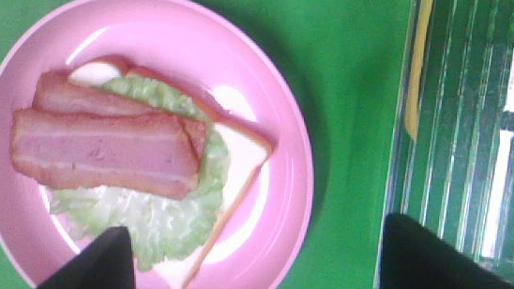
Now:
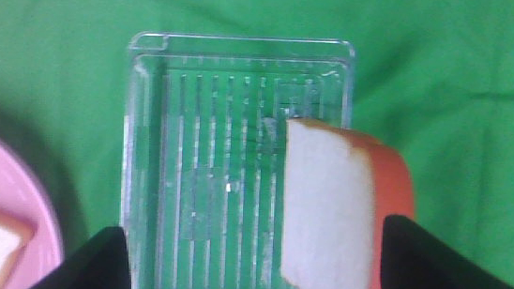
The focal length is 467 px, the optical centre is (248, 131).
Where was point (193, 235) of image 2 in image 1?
[449, 175]
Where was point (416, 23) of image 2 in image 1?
out of view
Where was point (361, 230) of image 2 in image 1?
out of view
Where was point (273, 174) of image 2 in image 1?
out of view
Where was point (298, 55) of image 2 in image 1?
out of view
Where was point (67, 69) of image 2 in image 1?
out of view
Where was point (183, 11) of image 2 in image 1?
out of view
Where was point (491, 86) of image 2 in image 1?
out of view
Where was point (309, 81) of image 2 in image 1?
out of view
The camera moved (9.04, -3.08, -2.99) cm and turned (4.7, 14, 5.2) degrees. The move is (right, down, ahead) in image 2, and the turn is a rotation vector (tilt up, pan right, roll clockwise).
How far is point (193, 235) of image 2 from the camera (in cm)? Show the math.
Same point in image 1: (449, 175)
Lens distortion: small
Without the rotation = (449, 175) rotated by (-4.7, -14, -5.2) degrees = (330, 197)
Disparity in x = 330 − 193 = 137 px
Pixels from centre = 330 − 248 = 82 px
Depth = (focal length × move right − pixels from centre × move ahead) ÷ disparity = (467 × 9.04 − 82 × (-2.99)) ÷ 137 = (4221.68 − (-245.18)) ÷ 137 = 4466.86 ÷ 137 = 32.6 cm
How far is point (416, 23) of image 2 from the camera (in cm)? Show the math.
Same point in image 1: out of view, so can't triangulate
Estimated depth ≈ 34.0 cm
